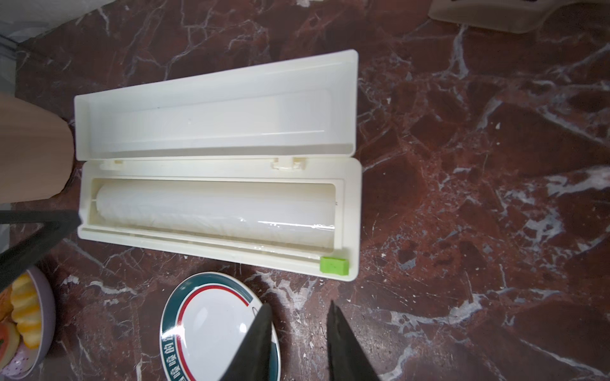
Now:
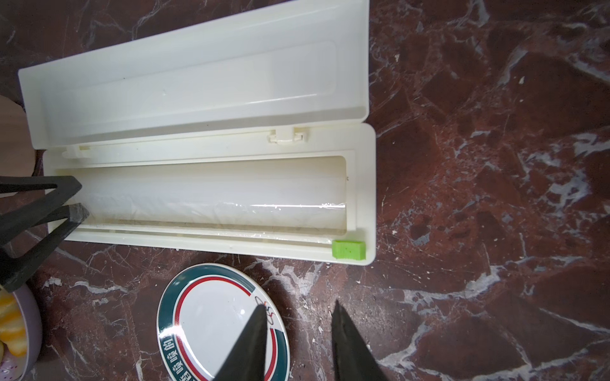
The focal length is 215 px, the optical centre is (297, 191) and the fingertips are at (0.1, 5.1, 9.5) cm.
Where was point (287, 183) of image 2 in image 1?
[285, 203]
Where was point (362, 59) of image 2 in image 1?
[350, 105]
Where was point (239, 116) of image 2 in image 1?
[249, 144]
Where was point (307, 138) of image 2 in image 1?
[304, 167]
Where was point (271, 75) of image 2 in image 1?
[277, 114]
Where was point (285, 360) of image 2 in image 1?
[276, 373]
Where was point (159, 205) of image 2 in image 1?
[175, 216]
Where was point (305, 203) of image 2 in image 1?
[299, 223]
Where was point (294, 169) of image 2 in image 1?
[292, 192]
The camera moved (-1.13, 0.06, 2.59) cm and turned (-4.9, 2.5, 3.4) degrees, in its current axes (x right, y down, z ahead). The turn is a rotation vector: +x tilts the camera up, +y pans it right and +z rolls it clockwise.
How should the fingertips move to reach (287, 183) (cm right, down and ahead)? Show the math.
Same point in image 1: (285, 203)
Lens distortion: small
Without the rotation = (285, 203) rotated by (4.9, -2.5, -3.4) degrees = (276, 186)
Shift in x = 276 - 287 = -11 px
Pixels from centre = 276 - 297 = -21 px
Depth = (focal length · move right - pixels from centre · move ahead) / shift = (215 · (-1.13) - (-21) · 2.59) / (-11) = (-242.95 - (-54.39)) / (-11) = -188.56 / (-11) = 17.1 cm
Right of the camera = (x - centre x) · depth / focal length = (287 - 297) · 17.1 / 215 = -0.8 cm
Down from the camera = (y - centre y) · depth / focal length = (183 - 191) · 17.1 / 215 = -0.6 cm
From the fingertips = (right, down, depth) - fingertips = (-0.8, -0.6, 17.1) - (0.1, 5.1, 9.5) = (-0.9, -5.7, 7.6) cm
Would the fingertips close on that exact spot? no
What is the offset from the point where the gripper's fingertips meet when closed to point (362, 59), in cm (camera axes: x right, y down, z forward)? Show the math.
Same point in image 1: (350, 105)
Lens distortion: small
Without the rotation = (350, 105) rotated by (4.9, -2.5, -3.4) degrees = (336, 81)
Shift in x = 336 - 362 = -26 px
Pixels from centre = 336 - 297 = 39 px
Depth = (focal length · move right - pixels from centre · move ahead) / shift = (215 · (-1.13) - 39 · 2.59) / (-26) = (-242.95 - 101.01) / (-26) = -343.96 / (-26) = 13.2 cm
Right of the camera ≈ 4.0 cm
Down from the camera ≈ -7.6 cm
From the fingertips = (right, down, depth) - fingertips = (4.0, -7.6, 13.2) - (0.1, 5.1, 9.5) = (3.9, -12.7, 3.7) cm
Would the fingertips close on that exact spot? no
